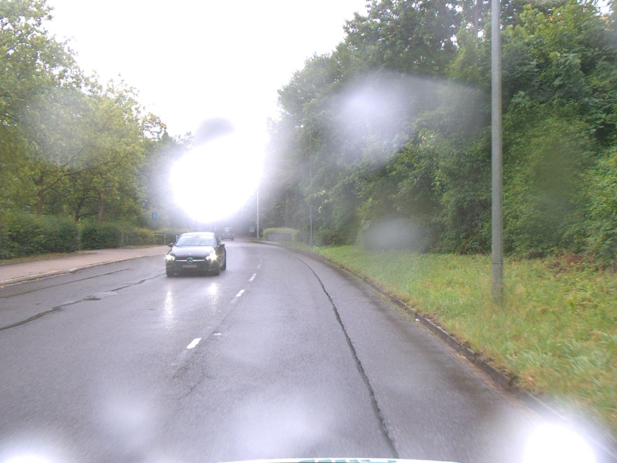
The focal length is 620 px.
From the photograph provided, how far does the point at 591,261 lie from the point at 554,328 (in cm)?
727

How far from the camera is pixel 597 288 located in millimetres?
9720

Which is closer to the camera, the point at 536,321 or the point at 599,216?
the point at 536,321

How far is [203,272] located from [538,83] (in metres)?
12.6

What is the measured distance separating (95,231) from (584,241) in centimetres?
3788

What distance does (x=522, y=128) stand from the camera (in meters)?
19.5

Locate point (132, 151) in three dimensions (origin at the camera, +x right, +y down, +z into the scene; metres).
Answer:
(-11.10, -4.78, 39.25)

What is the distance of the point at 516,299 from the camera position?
30.0 ft

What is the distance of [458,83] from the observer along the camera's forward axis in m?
20.4

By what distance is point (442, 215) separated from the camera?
25.2 meters

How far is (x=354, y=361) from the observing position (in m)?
7.26

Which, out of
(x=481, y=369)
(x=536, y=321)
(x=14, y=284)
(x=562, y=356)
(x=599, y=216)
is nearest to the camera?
(x=562, y=356)

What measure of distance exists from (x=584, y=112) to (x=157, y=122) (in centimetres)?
3587

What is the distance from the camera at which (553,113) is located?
18827 millimetres

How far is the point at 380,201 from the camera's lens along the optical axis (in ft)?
97.2

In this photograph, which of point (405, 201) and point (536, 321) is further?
point (405, 201)

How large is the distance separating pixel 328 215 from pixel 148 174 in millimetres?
15419

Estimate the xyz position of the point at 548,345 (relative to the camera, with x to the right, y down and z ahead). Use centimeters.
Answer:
(250, 113, 645)

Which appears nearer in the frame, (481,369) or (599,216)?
(481,369)

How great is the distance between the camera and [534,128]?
19.3 m

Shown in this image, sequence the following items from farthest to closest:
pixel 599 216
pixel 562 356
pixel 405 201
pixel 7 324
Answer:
1. pixel 405 201
2. pixel 599 216
3. pixel 7 324
4. pixel 562 356

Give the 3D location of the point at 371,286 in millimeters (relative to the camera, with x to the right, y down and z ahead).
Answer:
(1696, 1399, 16687)

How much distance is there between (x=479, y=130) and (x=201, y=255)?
10.2 metres
